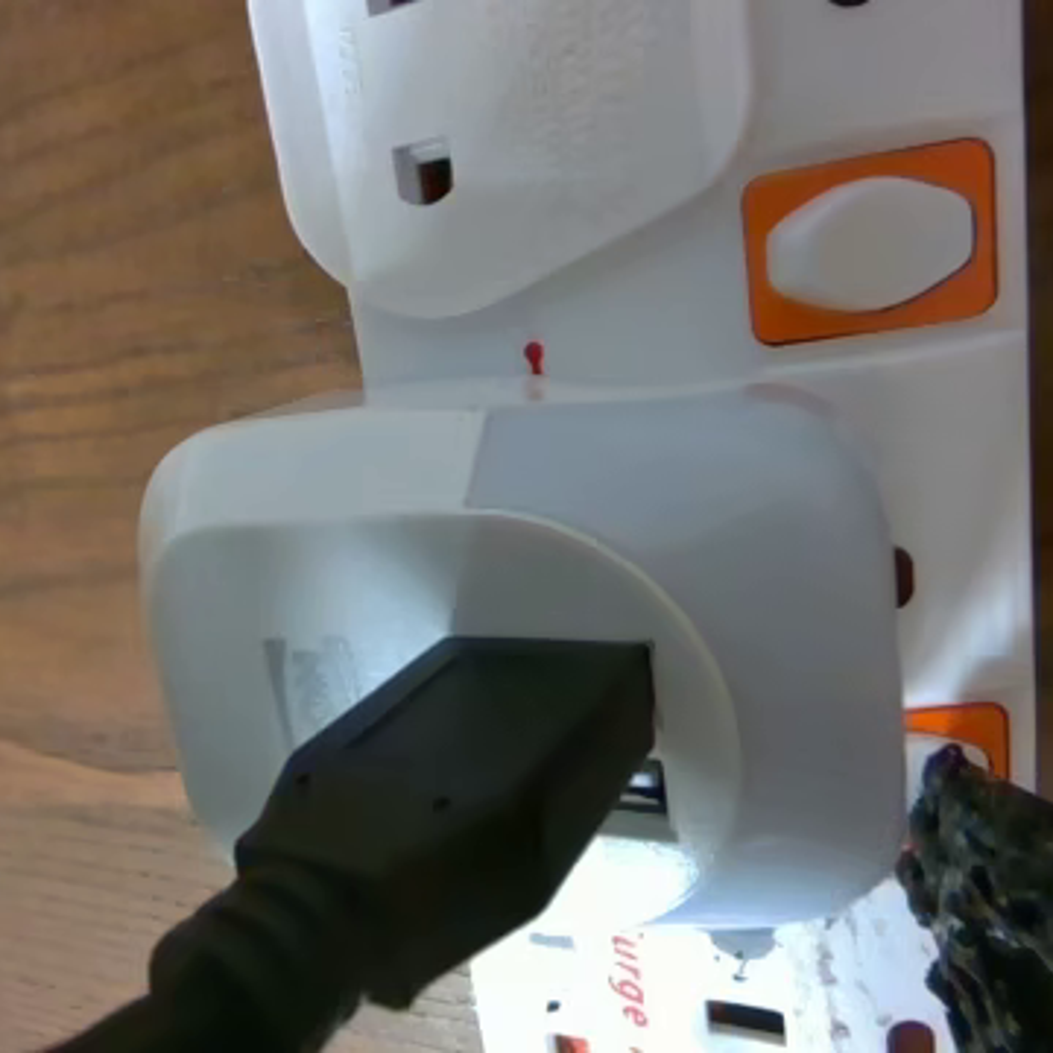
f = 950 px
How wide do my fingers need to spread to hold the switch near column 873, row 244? Approx. 0.011 meters.
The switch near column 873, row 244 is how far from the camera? Approx. 0.084 meters.
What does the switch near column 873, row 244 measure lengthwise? Approx. 0.018 meters.
